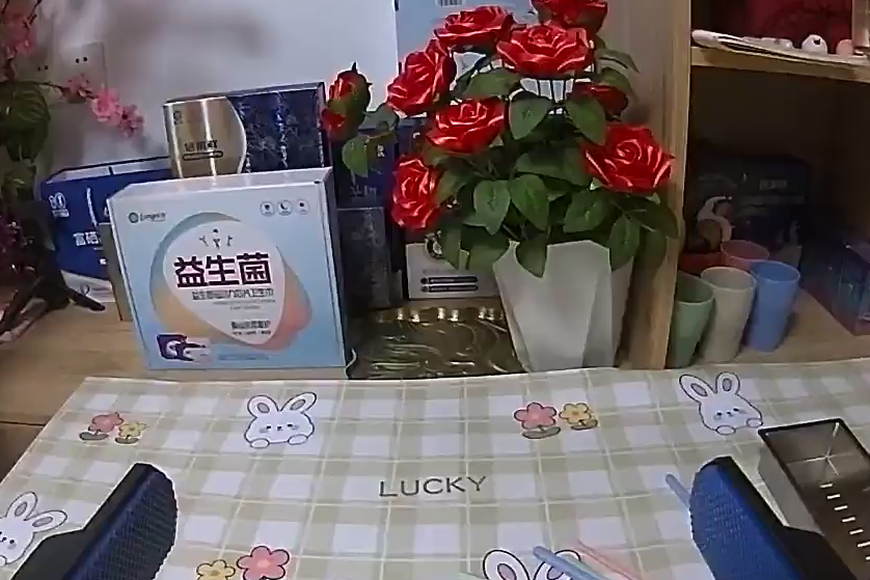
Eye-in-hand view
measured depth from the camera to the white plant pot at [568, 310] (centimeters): 66.1
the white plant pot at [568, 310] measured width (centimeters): 13.3
